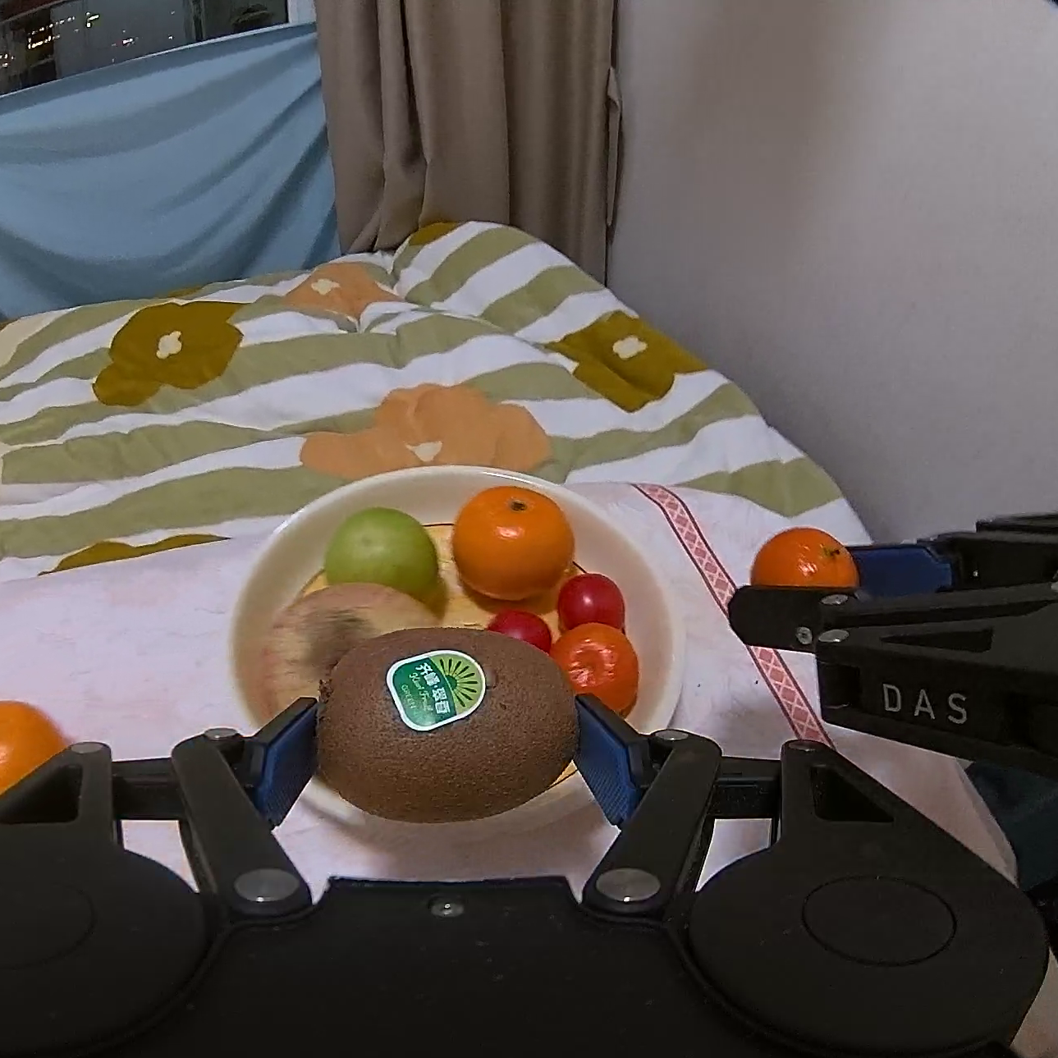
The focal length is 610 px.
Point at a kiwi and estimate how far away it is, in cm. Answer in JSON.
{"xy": [441, 724], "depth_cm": 12.0}
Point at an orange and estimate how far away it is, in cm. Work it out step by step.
Position in the image: (514, 542)
Edges: (451, 543), (574, 543)
Span in the image = 574 − 451 = 123 px
Real span ≈ 5.7 cm
Depth = focal length × real span / span in the image = 610 × 5.7 / 123 = 28.3 cm
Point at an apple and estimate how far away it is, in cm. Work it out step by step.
Position in the image: (382, 546)
Edges: (330, 540), (437, 559)
Span in the image = √((437 − 330)² + (559 − 540)²) = 109 px
Real span ≈ 4.8 cm
Depth = focal length × real span / span in the image = 610 × 4.8 / 109 = 26.9 cm
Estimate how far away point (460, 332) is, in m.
0.81
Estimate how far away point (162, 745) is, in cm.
24.6
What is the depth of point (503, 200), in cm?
112.1
